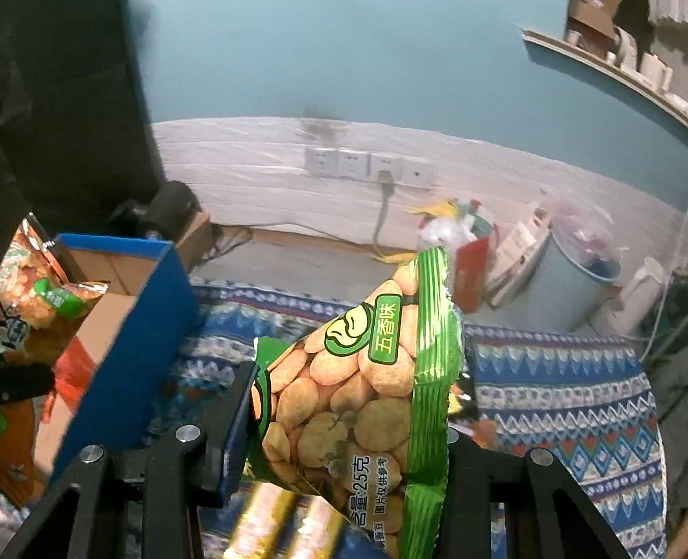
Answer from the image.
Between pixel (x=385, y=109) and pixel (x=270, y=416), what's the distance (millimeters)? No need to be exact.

797

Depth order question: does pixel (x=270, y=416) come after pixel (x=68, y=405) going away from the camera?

no

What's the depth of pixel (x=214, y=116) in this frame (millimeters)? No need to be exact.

801

